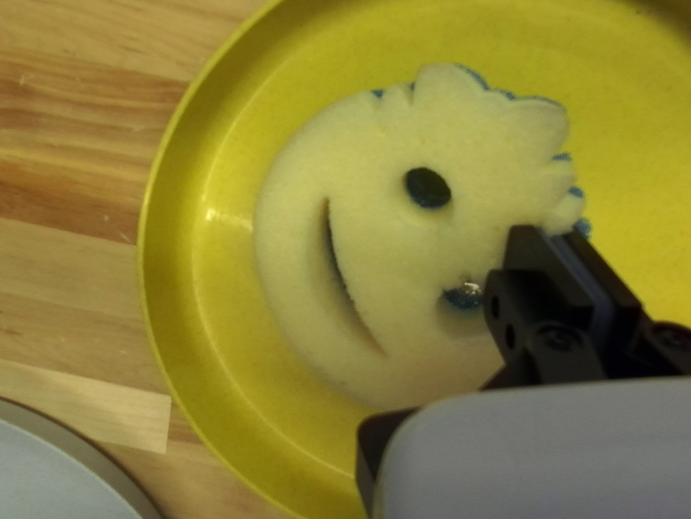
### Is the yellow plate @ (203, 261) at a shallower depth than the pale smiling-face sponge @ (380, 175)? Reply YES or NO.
NO

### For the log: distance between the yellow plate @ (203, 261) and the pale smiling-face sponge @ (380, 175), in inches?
approximately 3.7 inches

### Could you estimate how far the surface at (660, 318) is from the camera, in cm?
approximately 22.8 centimetres

